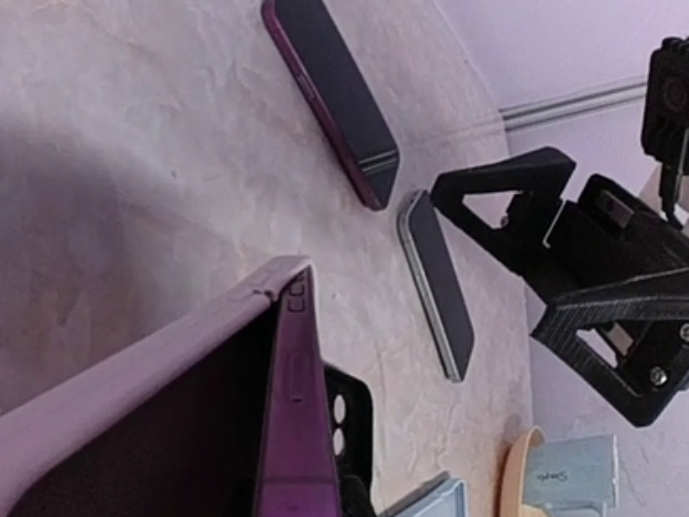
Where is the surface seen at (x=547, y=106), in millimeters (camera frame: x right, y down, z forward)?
(340, -245, 918)

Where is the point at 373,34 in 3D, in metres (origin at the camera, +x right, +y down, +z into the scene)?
(0.025, -0.174, 0.439)

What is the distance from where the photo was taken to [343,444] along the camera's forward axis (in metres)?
0.299

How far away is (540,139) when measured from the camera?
94.5 centimetres

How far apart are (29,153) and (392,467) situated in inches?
11.03

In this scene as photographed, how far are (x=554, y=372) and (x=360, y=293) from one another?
22.89 inches

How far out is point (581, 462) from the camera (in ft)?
1.857

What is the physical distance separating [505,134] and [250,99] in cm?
69.2

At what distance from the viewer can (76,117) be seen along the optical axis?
17.7cm

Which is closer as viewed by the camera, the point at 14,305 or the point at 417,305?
the point at 14,305

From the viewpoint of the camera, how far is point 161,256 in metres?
0.207

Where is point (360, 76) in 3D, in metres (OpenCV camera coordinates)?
(0.011, -0.119, 0.375)

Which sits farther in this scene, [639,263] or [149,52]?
[639,263]

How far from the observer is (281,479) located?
7.3 centimetres

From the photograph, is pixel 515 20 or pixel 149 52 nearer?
pixel 149 52

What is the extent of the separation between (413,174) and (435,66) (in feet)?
0.605

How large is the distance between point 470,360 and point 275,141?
0.321 m

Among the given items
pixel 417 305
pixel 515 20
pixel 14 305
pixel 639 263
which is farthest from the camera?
pixel 515 20

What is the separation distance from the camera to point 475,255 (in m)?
0.593

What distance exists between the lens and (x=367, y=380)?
0.336m

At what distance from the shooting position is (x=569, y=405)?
2.637 feet

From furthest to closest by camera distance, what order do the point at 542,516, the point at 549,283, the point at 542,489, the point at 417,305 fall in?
1. the point at 542,516
2. the point at 542,489
3. the point at 417,305
4. the point at 549,283

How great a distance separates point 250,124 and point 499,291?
0.465 meters
